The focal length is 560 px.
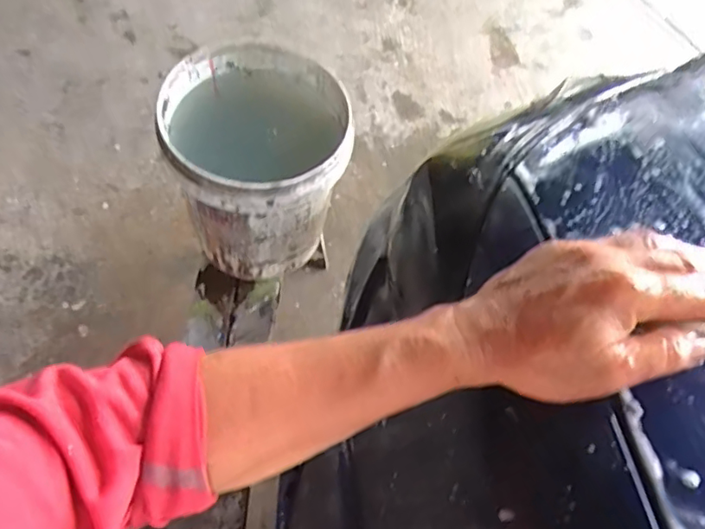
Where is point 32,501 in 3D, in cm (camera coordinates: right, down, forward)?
(-15.3, 11.4, 25.5)

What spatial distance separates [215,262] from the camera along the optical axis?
1.128 metres

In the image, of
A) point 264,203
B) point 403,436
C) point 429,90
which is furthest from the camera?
point 429,90

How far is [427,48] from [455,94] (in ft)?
0.867

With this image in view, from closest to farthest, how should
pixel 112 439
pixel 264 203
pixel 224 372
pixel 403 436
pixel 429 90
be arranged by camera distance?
pixel 112 439, pixel 224 372, pixel 403 436, pixel 264 203, pixel 429 90

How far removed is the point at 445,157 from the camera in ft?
1.700

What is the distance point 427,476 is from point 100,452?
218 mm

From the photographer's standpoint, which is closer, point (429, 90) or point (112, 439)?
point (112, 439)

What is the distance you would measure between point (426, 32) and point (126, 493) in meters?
2.619

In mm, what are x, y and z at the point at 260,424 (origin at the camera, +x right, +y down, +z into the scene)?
(-51, 89, 305)

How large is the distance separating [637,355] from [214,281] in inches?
37.04

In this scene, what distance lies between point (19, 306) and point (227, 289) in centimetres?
84.3

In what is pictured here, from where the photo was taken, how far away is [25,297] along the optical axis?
1.591 m

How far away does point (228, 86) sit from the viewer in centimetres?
106.6

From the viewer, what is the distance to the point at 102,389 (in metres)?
0.300

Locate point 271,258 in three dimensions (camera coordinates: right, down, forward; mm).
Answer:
(-152, -11, 1047)

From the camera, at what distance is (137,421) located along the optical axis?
29.0 centimetres

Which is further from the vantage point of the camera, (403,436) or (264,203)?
(264,203)

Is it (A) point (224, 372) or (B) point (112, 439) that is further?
(A) point (224, 372)

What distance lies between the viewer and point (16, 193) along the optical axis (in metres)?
1.774

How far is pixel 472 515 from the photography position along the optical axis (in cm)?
33.9

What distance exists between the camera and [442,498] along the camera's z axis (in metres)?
0.365

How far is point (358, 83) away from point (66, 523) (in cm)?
210.3
